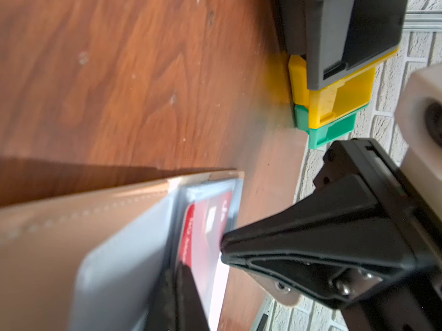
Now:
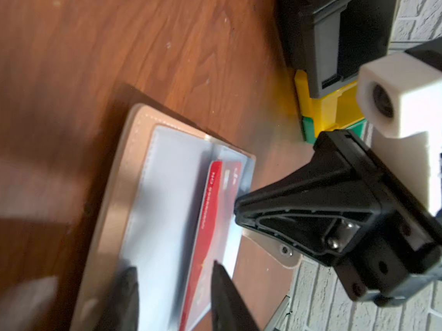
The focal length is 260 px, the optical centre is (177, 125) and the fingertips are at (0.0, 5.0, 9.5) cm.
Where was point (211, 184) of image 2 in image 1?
[188, 235]
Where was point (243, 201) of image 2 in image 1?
[232, 239]
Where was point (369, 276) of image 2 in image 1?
out of view
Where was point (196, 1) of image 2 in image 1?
out of view
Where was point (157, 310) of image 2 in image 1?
out of view
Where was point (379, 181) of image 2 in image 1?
[411, 217]
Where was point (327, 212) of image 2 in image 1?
[341, 261]
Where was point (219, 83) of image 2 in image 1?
[192, 97]
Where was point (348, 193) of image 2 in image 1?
[371, 237]
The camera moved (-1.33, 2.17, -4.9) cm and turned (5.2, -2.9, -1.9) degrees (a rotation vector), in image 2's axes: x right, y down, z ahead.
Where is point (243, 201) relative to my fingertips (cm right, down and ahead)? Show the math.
Same point in image 1: (232, 239)
Lens distortion: small
Corrected for the turn = (232, 239) rotated by (-5.2, 2.9, 1.9) degrees = (244, 272)
Disparity in y = 272 − 201 = 71 px
Pixels from centre = 272 − 125 = 147 px
Depth = (focal length × move down − pixels from centre × move ahead) ÷ disparity = (260 × 2.17 − 147 × (-4.9)) ÷ 71 = (564.2 − (-720.3)) ÷ 71 = 1284.5 ÷ 71 = 18.1 cm
Right of the camera ≈ 4.6 cm
Down from the camera ≈ 4.9 cm
From the fingertips = (right, down, depth) − fingertips = (4.6, 4.9, 18.1) − (0.0, 5.0, 9.5) = (4.6, -0.1, 8.6) cm
Is that point where the fingertips would close? no
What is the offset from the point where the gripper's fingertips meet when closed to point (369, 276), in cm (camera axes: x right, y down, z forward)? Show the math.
Same point in image 1: out of view, so can't triangulate
Depth ≈ 17.0 cm
Right of the camera ≈ 12.6 cm
Down from the camera ≈ 9.3 cm
From the fingertips = (right, down, depth) − fingertips = (12.6, 9.3, 17.0) − (0.0, 5.0, 9.5) = (12.6, 4.3, 7.5) cm
Is that point where the fingertips would close? no
